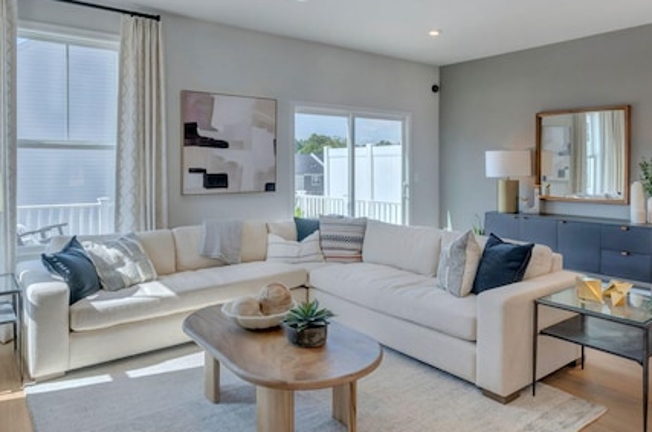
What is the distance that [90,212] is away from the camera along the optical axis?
181 inches

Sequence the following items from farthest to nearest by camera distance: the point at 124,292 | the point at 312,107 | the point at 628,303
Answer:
the point at 312,107 > the point at 124,292 > the point at 628,303

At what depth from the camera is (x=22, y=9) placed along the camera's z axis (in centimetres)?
415

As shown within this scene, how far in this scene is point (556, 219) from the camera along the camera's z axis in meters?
4.89

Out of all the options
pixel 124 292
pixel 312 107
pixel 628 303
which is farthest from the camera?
pixel 312 107

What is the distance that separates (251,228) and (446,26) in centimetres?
276

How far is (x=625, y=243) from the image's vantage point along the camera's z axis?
169 inches

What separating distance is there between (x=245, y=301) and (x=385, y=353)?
4.08ft

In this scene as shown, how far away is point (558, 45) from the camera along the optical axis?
17.2ft

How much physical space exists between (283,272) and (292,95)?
86.4 inches

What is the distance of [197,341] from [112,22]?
316cm

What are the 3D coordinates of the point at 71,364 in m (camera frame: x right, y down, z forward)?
(-1.60, 0.94, 3.42)

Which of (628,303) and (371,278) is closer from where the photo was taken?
(628,303)

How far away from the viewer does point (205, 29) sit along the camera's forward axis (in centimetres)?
494

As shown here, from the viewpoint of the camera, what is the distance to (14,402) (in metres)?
3.09

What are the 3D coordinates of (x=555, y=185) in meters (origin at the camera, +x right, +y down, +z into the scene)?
(2.60, -0.35, 5.32)

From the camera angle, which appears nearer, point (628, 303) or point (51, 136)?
point (628, 303)

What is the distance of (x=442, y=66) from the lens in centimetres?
669

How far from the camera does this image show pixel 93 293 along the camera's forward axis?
3.61 m

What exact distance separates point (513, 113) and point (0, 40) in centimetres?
500

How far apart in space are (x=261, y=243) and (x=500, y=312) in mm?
2640

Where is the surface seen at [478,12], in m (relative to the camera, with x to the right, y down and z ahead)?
(1.39, -1.85, 4.32)

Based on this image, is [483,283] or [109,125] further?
[109,125]
